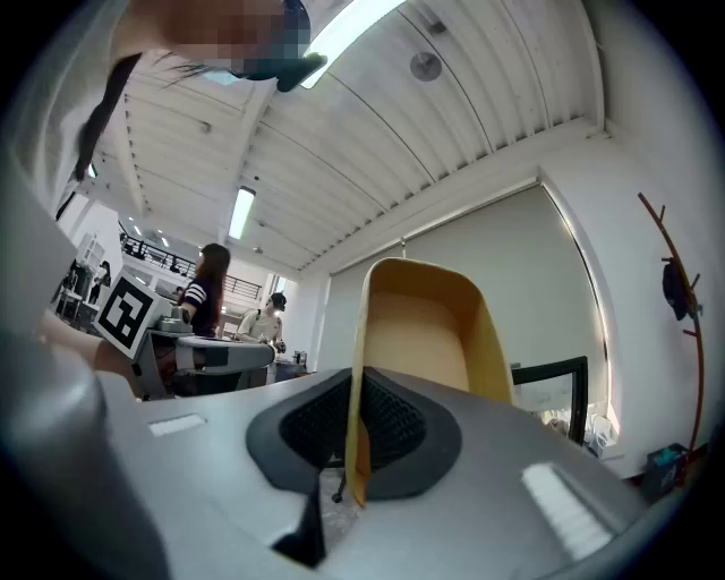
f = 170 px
<question>Estimate the true distance between the point at (256, 289) and the point at (307, 193). [feet] Use a full sentence.</question>
<answer>A straight line from the point at (256, 289) to the point at (307, 193) would be 24.5 ft long.</answer>
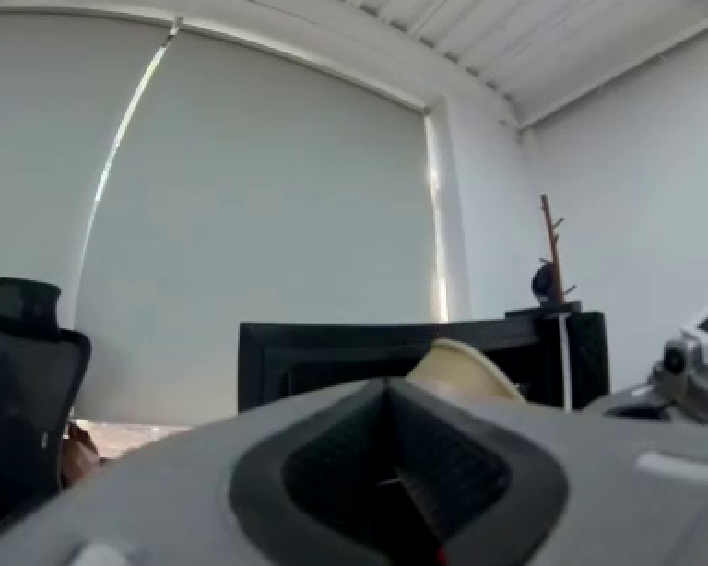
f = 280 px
<question>Estimate the true distance between the fridge located at (365, 358) and the point at (533, 141). [feet] Use a full sentence.</question>
<answer>A straight line from the fridge located at (365, 358) to the point at (533, 141) would be 8.9 ft long.</answer>
